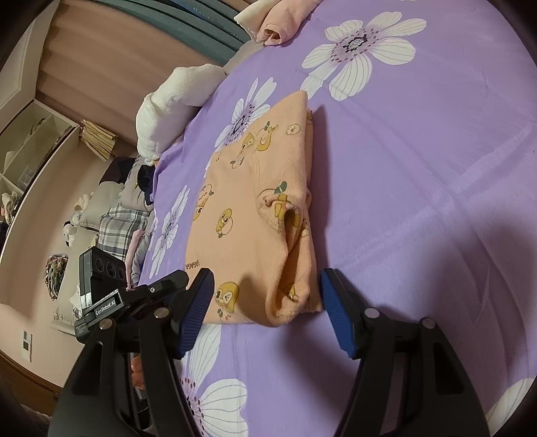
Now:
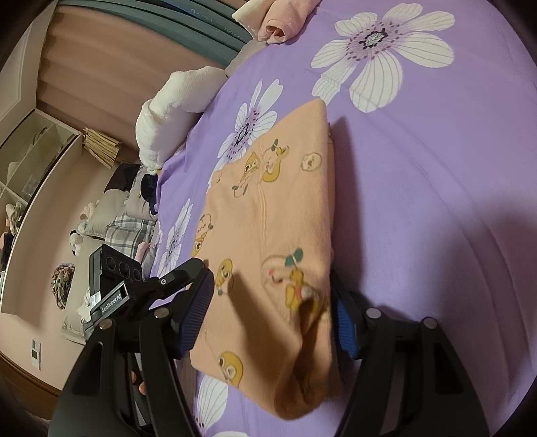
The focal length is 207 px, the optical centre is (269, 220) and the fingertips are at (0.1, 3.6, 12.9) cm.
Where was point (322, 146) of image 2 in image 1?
[301, 120]
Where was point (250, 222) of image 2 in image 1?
[247, 179]
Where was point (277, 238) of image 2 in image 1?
[267, 178]
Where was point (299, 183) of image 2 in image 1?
[284, 142]
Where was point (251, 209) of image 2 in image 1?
[247, 172]
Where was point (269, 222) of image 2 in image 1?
[262, 173]
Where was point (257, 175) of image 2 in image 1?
[252, 148]
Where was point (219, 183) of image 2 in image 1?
[218, 160]
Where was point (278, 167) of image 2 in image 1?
[269, 139]
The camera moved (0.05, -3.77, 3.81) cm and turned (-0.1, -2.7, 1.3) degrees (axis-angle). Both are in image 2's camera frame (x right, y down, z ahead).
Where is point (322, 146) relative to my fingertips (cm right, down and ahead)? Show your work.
Match in image 1: (301, 120)
Lens distortion: too large to triangulate
Estimated depth ≈ 11.6 cm
Right of the camera ≈ 3.2 cm
Down from the camera ≈ -4.5 cm
From the fingertips = (right, down, depth) - fingertips = (3.2, -4.5, 11.6) - (0.1, 3.6, 12.9) = (3.1, -8.1, -1.3) cm
Between the fingers? no
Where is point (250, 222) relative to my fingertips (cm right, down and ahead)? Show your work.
Match in image 1: (247, 179)
Lens distortion: small
Corrected for the turn = (247, 179) rotated by (0.1, 2.7, -1.3) degrees = (256, 179)
Parallax in y = 179 - 222 = -43 px
Pixels from centre = 179 - 220 = -41 px
Depth = (focal length × move down - pixels from centre × move ahead) / parallax = (207 × (-3.77) - (-41) × 3.81) / (-43) = (-780.39 - (-156.21)) / (-43) = -624.18 / (-43) = 14.5 cm
Right of the camera = (x - centre x) × depth / focal length = (250 - 269) × 14.5 / 207 = -1.3 cm
Down from the camera = (y - centre y) × depth / focal length = (222 - 220) × 14.5 / 207 = 0.1 cm
From the fingertips = (right, down, depth) - fingertips = (-1.3, 0.1, 14.5) - (0.1, 3.6, 12.9) = (-1.4, -3.5, 1.6) cm
Between the fingers? no
